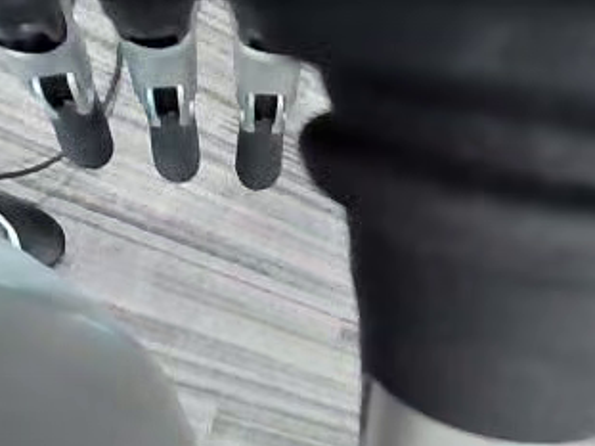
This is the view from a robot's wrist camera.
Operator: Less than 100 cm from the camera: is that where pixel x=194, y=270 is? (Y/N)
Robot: Y
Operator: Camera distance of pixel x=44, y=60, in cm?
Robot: It's about 11.2 cm away.
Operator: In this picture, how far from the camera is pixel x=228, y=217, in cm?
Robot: Roughly 60.7 cm from the viewpoint.
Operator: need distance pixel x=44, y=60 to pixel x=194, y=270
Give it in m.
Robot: I'd say 0.482 m.
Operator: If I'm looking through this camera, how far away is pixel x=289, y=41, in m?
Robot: Roughly 0.045 m from the viewpoint.
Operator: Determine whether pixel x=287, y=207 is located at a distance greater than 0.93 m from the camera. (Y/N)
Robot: N
